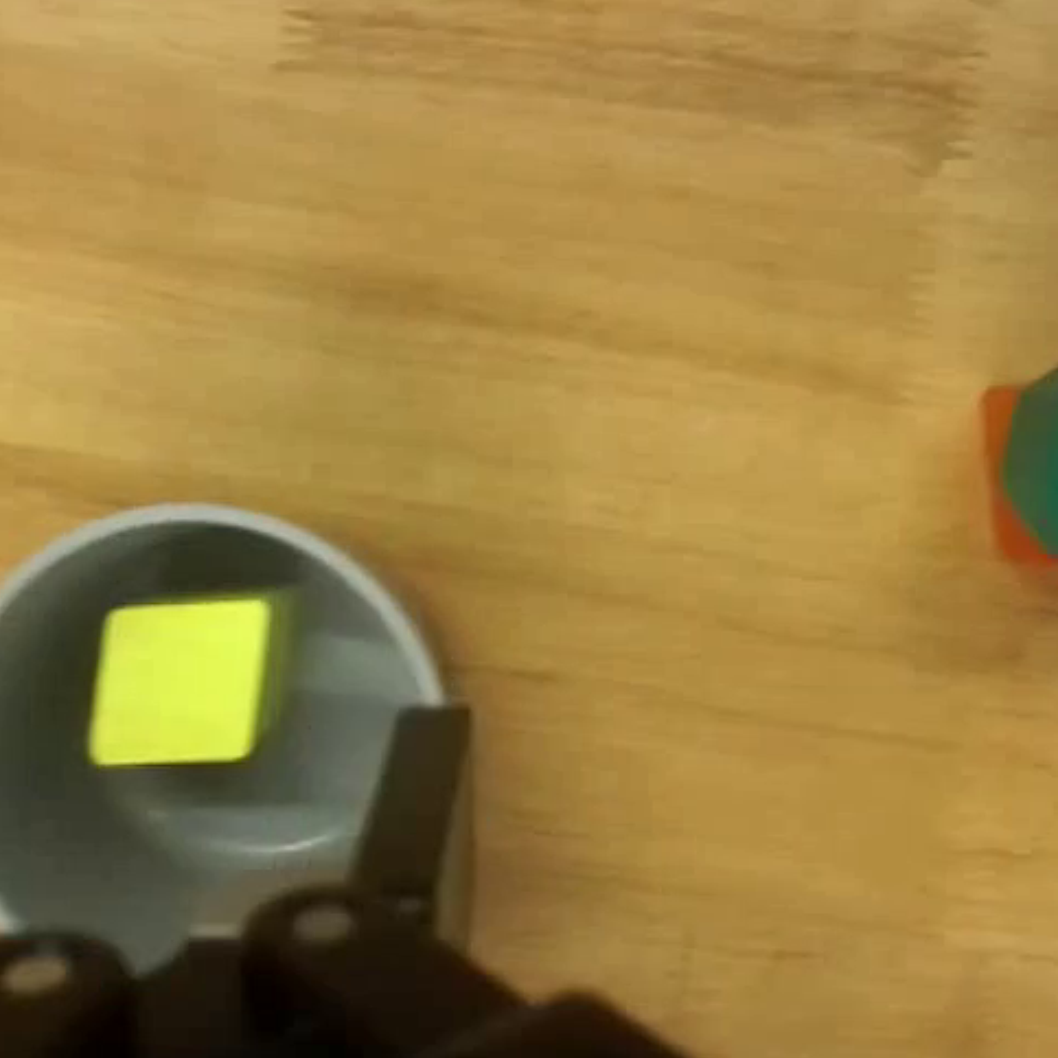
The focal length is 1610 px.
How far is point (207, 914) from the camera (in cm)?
30.2
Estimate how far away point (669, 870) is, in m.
0.33
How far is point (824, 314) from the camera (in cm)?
31.6
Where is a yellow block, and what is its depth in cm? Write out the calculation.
Location: (187, 667)
Endpoints: (94, 684), (281, 677)
Size in pixels = sqrt((281 - 94)^2 + (684 - 677)^2) = 187 px
Actual size: about 3.2 cm
Depth = focal length * actual size / size in pixels = 1610 * 3.2 / 187 = 27.6 cm
